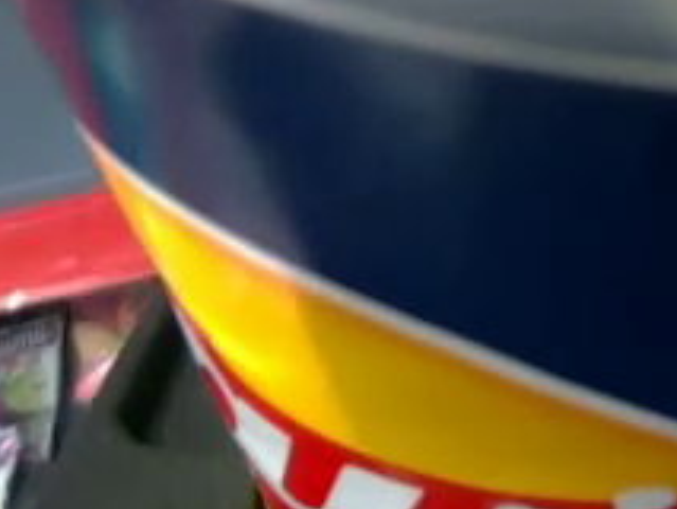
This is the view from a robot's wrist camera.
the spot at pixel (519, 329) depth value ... 1.9 inches
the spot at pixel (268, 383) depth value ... 2.4 inches
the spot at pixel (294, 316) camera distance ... 2.2 inches
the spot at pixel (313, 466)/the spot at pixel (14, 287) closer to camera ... the spot at pixel (313, 466)
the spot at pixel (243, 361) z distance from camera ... 2.4 inches
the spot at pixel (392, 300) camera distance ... 2.0 inches
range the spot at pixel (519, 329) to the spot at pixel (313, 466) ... 0.9 inches
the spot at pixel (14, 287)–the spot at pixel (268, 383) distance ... 15.7 inches
